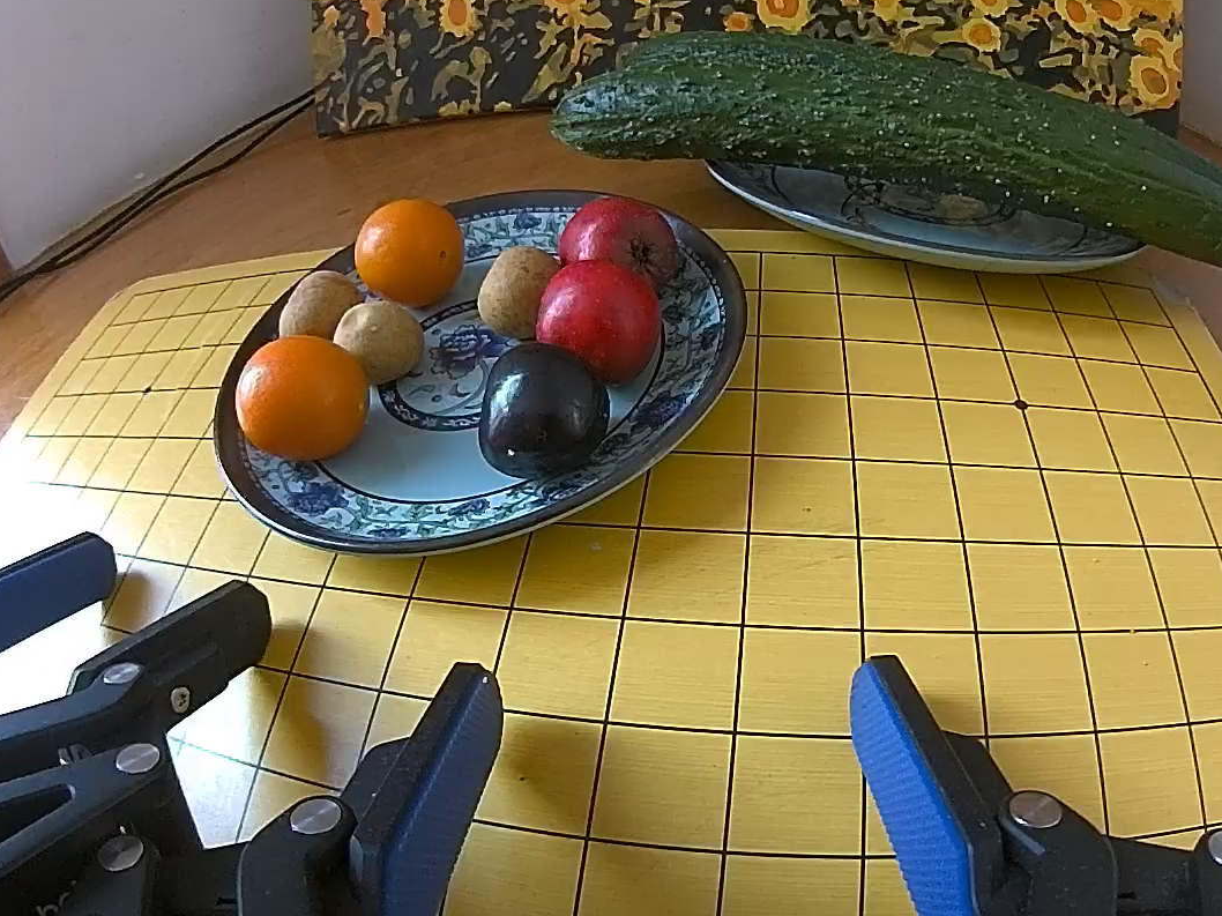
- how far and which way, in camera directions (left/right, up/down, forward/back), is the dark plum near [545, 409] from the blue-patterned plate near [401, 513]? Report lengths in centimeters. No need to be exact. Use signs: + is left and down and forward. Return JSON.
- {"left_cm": -4, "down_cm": -2, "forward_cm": -1}
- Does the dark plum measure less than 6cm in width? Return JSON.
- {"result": true}
